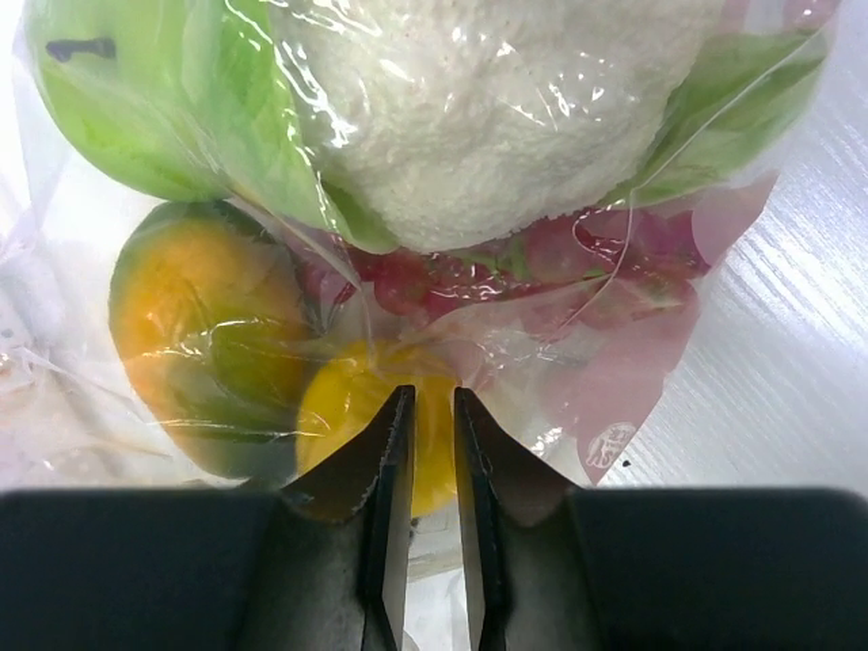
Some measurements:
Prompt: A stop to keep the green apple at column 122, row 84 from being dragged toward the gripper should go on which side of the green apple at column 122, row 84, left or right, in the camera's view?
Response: Right

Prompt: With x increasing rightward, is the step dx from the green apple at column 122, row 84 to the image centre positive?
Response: Yes

